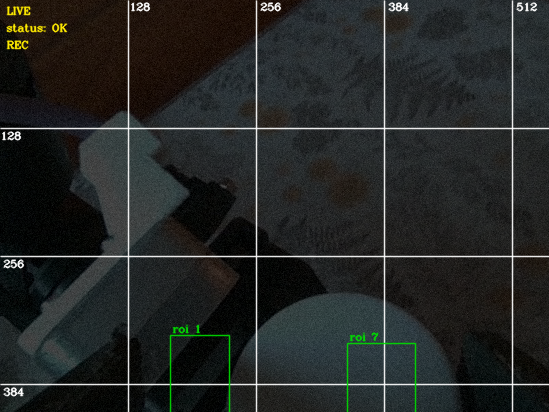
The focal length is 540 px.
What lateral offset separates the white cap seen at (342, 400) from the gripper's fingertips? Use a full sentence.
The side offset from the fingertips to the white cap seen at (342, 400) works out to 0.7 cm to the right.

